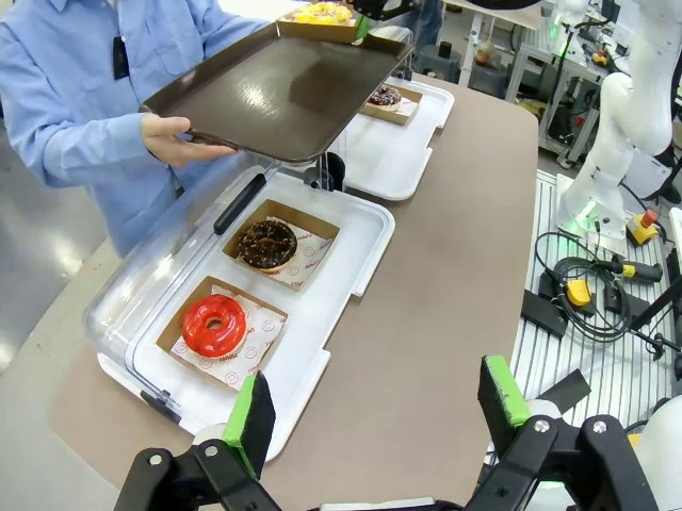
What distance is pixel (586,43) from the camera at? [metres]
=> 2.03 m
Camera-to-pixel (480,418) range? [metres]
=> 0.47 m
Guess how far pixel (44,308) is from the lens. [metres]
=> 1.45 m
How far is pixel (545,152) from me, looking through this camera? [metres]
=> 2.34 m
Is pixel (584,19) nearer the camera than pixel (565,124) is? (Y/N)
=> Y
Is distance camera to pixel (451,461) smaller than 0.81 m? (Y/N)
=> Y
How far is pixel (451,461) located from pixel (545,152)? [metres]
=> 2.50 m
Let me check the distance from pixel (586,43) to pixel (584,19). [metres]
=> 0.26 m
